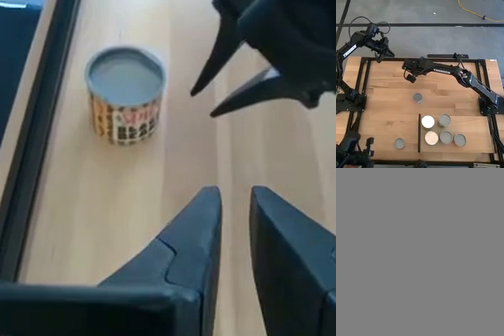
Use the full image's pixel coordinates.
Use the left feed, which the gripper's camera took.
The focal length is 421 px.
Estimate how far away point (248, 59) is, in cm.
45.5
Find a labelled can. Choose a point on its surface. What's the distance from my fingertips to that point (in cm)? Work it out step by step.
Where the fingertips would meet: at (233, 204), depth ≈ 11.0 cm
Labelled can: at (127, 103), depth ≈ 33.2 cm
Ahead = object depth − fingertip depth = 33.2 − 11.0 = 22.2 cm
Right of the fingertips ≈ -6.3 cm
Down from the fingertips ≈ -4.1 cm
Straight-line distance = √(ahead² + right² + down²) = √(22.2² + (-6.3)² + (-4.1)²) = 23.4 cm
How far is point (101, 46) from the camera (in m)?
0.43
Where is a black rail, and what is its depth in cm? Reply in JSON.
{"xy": [42, 88], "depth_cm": 37.7}
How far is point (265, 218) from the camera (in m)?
0.09
